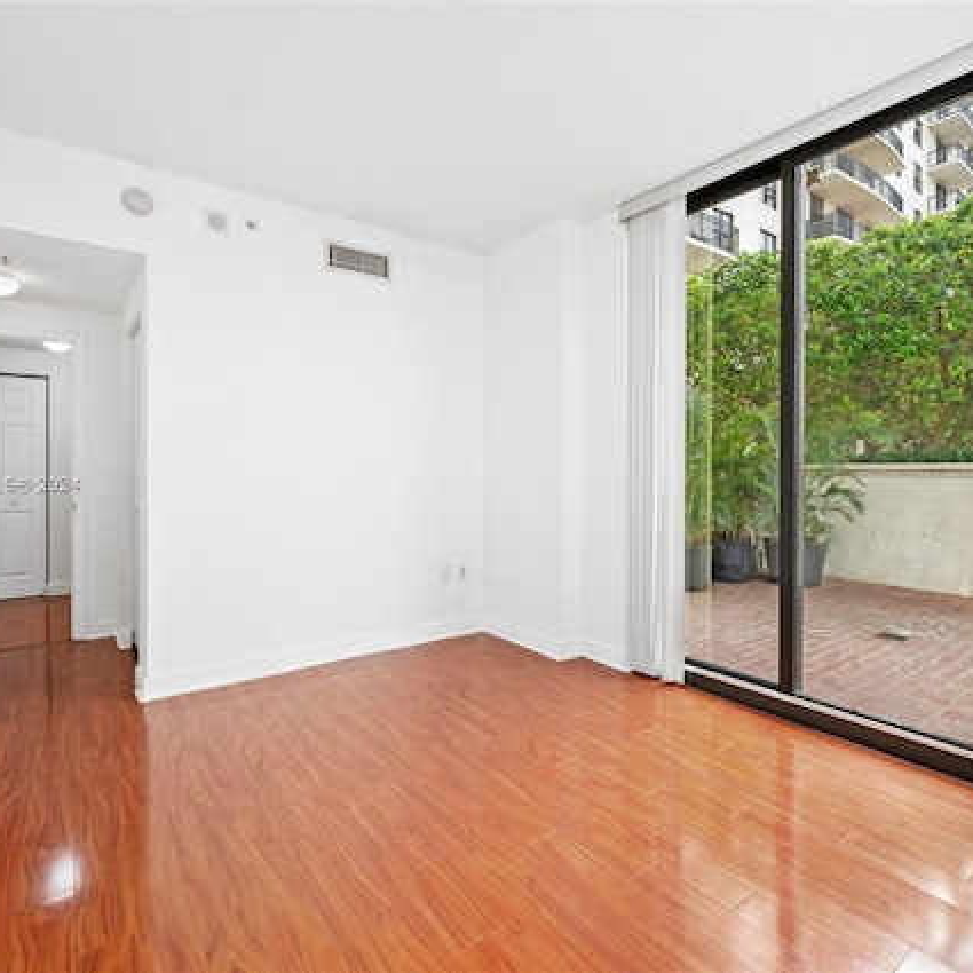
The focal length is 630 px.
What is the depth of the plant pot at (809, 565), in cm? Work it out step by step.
Edges: (764, 550), (828, 550)
True size: about 31.8 cm
Size in pixels = 828 - 764 = 64 px
Depth = focal length * true size / size in pixels = 630 * 31.8 / 64 = 313.0 cm
